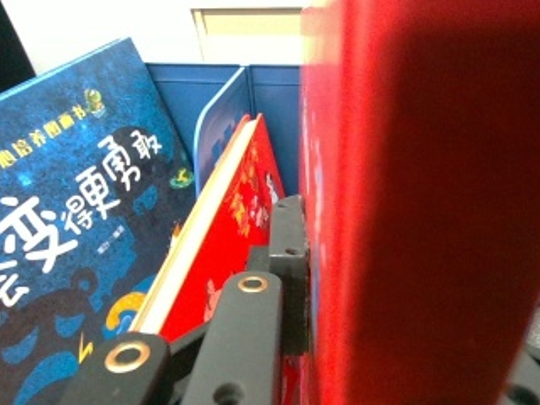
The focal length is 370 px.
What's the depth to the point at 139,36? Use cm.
Around 141.0 cm.
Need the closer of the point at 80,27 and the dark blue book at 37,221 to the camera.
The dark blue book at 37,221.
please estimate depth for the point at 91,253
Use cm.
Around 20.9 cm.
